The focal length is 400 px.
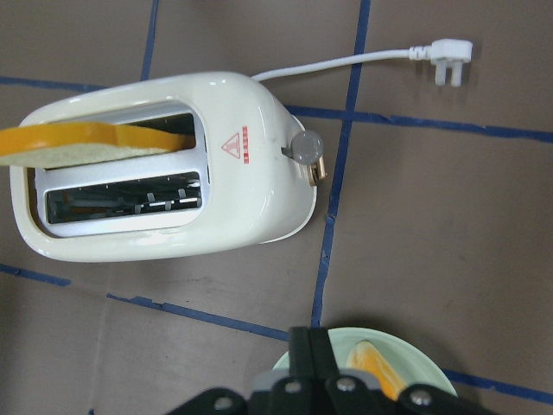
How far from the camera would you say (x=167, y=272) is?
1.495 feet

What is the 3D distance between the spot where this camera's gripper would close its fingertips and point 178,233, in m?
0.149

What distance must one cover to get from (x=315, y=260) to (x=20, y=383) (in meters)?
0.414

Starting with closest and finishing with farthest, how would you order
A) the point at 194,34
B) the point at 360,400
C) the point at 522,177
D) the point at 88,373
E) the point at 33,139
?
the point at 360,400
the point at 33,139
the point at 522,177
the point at 194,34
the point at 88,373

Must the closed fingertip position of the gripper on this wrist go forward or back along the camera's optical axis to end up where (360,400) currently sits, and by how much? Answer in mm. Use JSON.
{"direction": "back", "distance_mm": 54}

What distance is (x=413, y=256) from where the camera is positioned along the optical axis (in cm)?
39.3

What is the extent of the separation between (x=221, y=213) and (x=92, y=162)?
0.360 ft

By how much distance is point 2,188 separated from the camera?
51.3cm

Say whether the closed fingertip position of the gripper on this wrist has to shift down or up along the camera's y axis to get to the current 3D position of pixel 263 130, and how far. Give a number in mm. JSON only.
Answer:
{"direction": "up", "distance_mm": 110}

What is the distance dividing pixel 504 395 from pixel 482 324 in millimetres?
68

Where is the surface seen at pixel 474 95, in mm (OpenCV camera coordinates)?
(184, -104, 381)

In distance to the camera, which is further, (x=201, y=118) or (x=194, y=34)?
(x=194, y=34)

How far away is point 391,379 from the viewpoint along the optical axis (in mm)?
371

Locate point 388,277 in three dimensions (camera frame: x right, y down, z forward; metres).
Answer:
(0.106, 0.072, 0.398)

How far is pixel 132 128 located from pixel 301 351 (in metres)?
0.183

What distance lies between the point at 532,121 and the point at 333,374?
35.4cm

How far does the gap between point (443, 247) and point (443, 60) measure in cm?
17.7

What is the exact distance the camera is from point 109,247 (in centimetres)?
29.0

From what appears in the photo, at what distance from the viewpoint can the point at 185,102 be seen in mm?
276

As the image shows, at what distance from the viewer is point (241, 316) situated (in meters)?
0.434

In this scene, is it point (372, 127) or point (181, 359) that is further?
point (181, 359)

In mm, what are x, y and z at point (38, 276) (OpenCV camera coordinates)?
(-305, 89, 498)

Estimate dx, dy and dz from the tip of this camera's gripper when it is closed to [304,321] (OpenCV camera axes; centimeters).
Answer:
(1.3, 6.2, 25.8)

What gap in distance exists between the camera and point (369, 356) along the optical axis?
377 millimetres

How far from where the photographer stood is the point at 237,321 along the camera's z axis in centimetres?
43.5

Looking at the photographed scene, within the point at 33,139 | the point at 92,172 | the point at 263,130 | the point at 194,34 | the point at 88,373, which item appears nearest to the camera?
the point at 33,139
